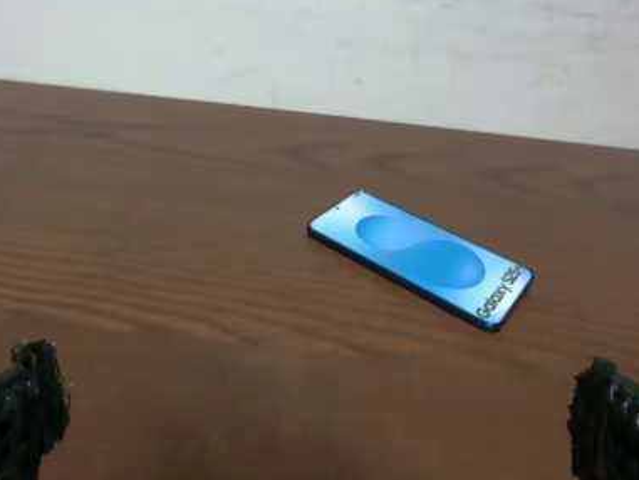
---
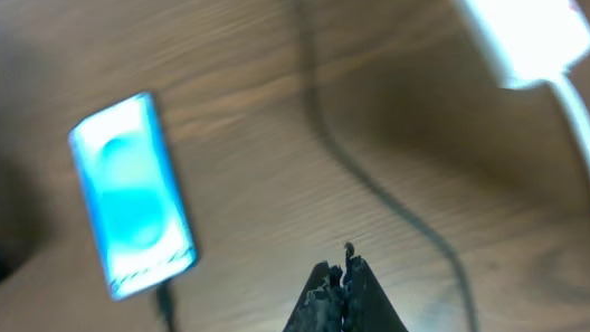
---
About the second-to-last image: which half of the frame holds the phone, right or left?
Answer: right
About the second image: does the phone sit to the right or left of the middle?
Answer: left
